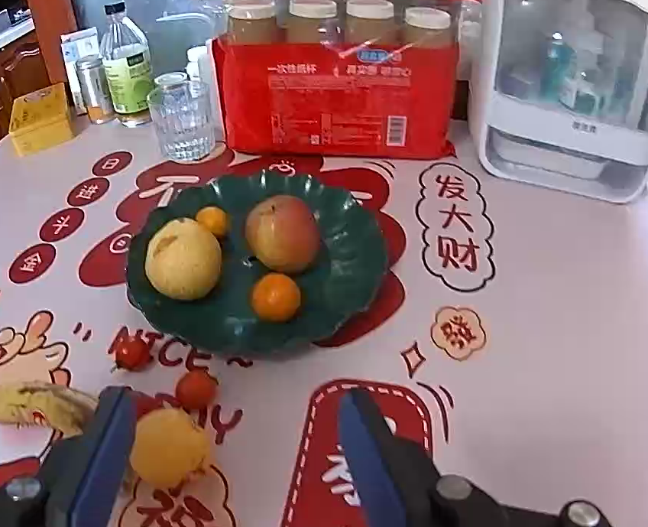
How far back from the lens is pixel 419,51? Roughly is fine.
48 centimetres
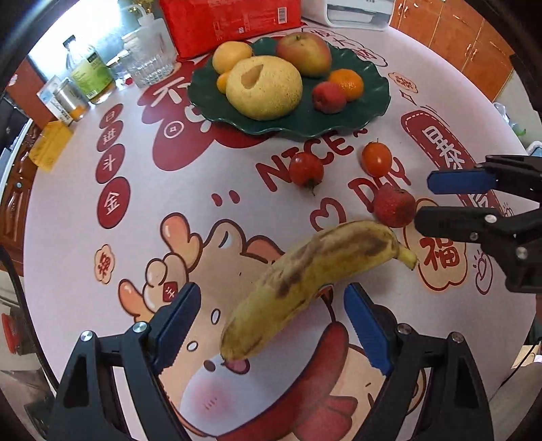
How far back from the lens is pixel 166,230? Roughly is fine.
16 centimetres
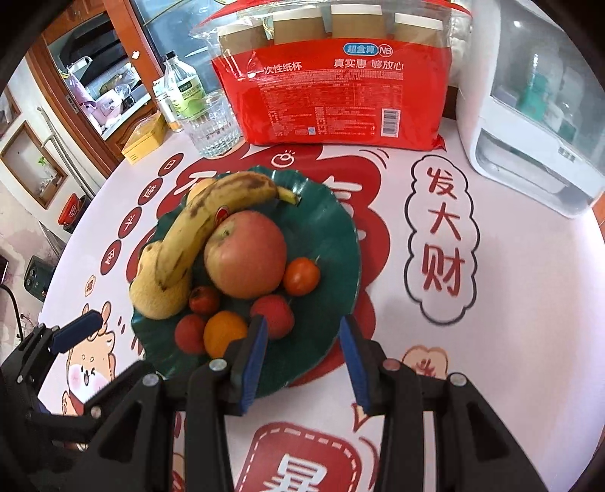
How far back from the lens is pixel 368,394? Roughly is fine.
7 centimetres
